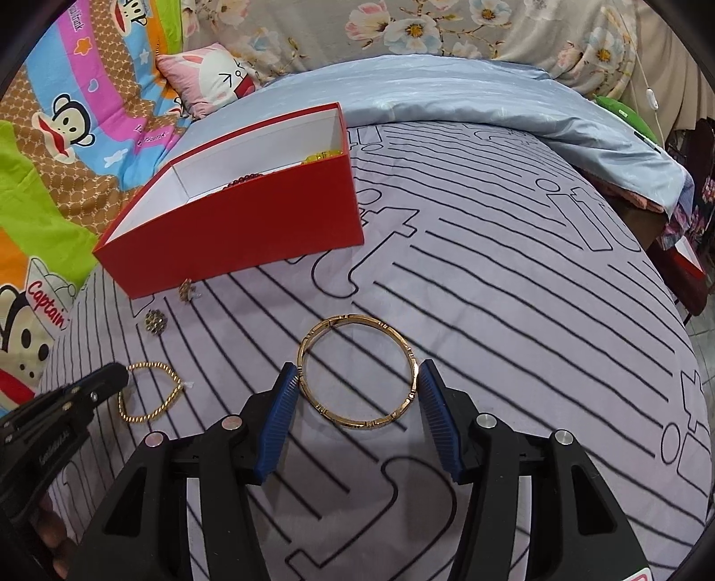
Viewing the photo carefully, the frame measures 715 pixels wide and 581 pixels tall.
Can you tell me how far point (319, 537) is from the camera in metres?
0.084

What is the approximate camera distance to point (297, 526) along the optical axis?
0.089 m

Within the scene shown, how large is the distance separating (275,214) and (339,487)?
0.498ft

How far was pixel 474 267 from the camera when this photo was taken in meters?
0.158

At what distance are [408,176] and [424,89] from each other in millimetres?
317

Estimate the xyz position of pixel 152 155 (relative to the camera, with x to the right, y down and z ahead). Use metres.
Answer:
(-0.444, -0.311, 0.408)

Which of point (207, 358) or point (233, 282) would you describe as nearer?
point (207, 358)

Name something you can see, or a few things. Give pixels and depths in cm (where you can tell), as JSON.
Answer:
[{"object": "box", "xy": [241, 223], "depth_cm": 16.0}, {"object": "bead bracelet", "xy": [152, 393]}, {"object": "gold bangle", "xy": [357, 371]}]

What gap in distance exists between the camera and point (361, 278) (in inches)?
6.69

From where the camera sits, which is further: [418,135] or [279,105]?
[279,105]

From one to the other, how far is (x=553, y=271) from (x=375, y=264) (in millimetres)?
118

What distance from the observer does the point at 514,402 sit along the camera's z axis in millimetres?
107

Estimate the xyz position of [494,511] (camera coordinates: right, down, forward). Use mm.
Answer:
(30, 47, 43)

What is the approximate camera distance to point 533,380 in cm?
11.1

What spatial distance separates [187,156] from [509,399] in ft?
1.302

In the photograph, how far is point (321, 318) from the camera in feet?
0.515

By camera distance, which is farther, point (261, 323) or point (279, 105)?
point (279, 105)

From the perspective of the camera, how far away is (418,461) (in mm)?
102
